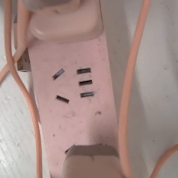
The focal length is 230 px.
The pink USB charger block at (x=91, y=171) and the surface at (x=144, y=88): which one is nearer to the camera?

The pink USB charger block at (x=91, y=171)

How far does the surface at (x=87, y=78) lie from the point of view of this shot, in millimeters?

Roughly 129 mm

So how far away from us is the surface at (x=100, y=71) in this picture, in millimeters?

Roughly 128 mm

